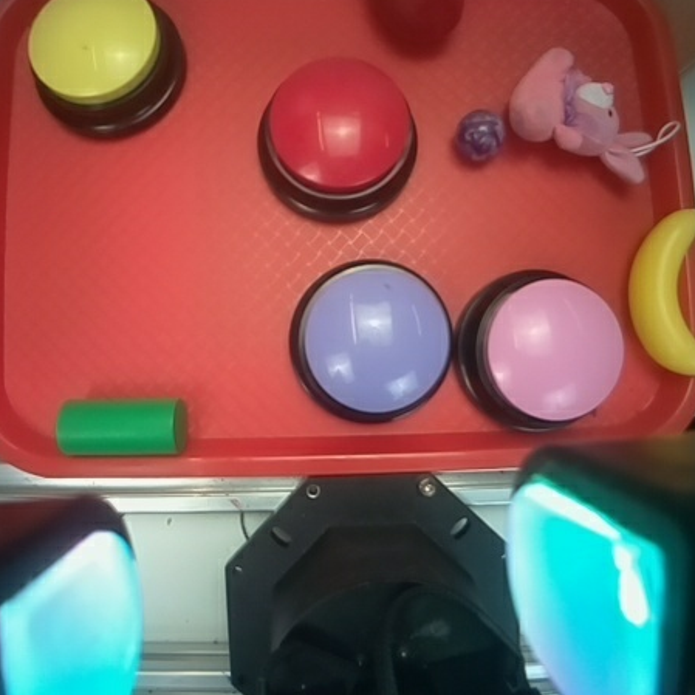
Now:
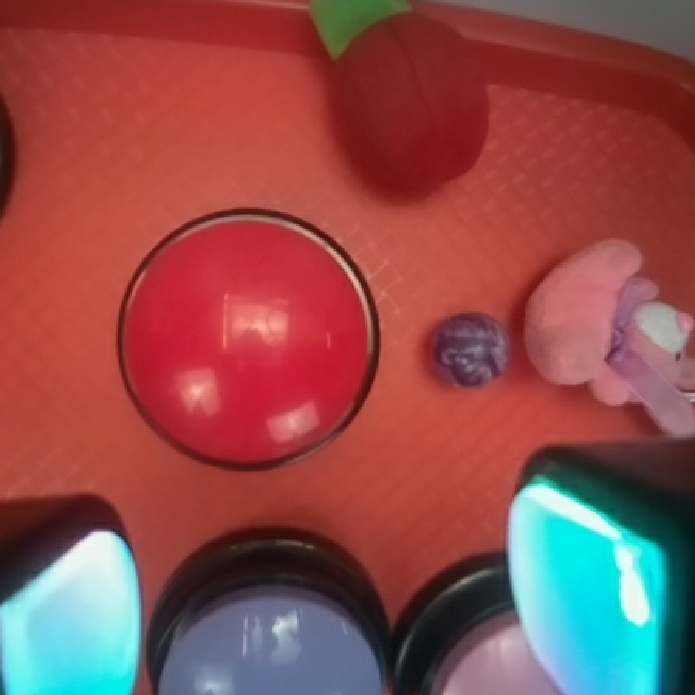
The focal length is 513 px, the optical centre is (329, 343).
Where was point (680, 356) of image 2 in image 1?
[612, 113]
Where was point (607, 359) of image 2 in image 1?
[564, 122]
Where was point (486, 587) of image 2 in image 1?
[511, 282]
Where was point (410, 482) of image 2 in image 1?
[451, 230]
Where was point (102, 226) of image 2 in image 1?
[241, 93]
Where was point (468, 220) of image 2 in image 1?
[465, 66]
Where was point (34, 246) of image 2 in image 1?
[202, 109]
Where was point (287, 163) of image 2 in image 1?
[347, 46]
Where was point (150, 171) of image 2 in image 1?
[267, 59]
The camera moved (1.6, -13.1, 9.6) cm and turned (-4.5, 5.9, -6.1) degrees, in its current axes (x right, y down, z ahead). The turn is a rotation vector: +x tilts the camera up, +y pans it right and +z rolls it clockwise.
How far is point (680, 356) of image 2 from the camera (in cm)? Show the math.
Same point in image 1: (612, 113)
Lens distortion: too large to triangulate
Depth ~ 16.5 cm
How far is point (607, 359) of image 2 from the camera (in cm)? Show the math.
Same point in image 1: (564, 122)
Lens distortion: too large to triangulate
Depth ~ 16.8 cm
